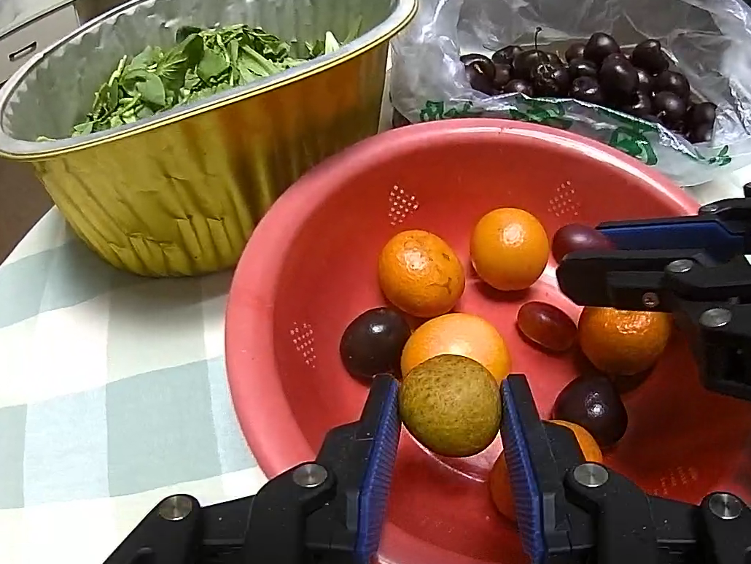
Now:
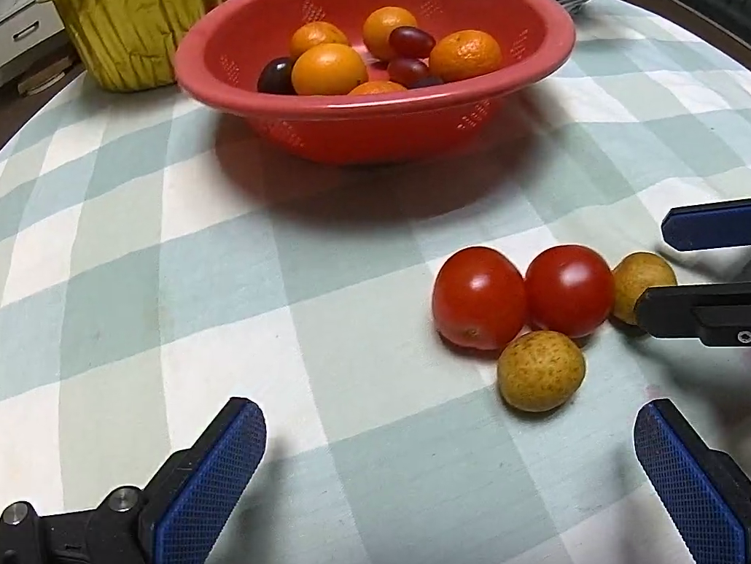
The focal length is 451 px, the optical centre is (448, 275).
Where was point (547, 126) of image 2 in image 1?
hidden
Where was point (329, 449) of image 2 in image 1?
out of view
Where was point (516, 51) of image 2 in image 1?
hidden
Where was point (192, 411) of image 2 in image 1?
out of view
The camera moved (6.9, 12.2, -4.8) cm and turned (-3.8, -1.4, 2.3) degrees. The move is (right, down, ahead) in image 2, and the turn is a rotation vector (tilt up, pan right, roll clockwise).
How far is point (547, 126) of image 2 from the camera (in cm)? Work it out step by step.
Match in image 1: hidden, so can't triangulate
Depth ≈ 22.3 cm
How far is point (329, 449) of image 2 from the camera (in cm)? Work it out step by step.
Match in image 1: out of view, so can't triangulate
Depth ≈ 12.6 cm
